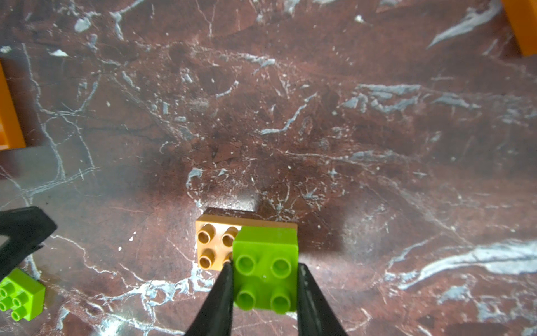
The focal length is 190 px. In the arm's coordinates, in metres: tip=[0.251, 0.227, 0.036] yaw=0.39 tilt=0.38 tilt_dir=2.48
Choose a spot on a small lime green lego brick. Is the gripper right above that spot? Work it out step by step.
Small lime green lego brick: pixel (265, 247)
Where the gripper would land: (265, 272)
Gap right in the image ~ 0.001 m
Gap up in the image ~ 0.015 m
Image right, in the arm's axes = (cos(yaw), sin(yaw)) = (cos(0.39), sin(0.39)) = (0.925, 0.380)
Image up, in the arm's axes = (-sin(yaw), cos(yaw)) = (-0.380, 0.925)
Move = gap right * image right + gap up * image up = 0.001 * (0.925, 0.380) + 0.015 * (-0.380, 0.925) = (-0.005, 0.014) m
Goal = tip + move = (0.251, 0.227) + (-0.005, 0.014) = (0.246, 0.241) m
Length of the move = sqrt((-0.005)**2 + 0.014**2) = 0.015 m
Lined up (within 0.02 m)? 0.015 < 0.02, so yes
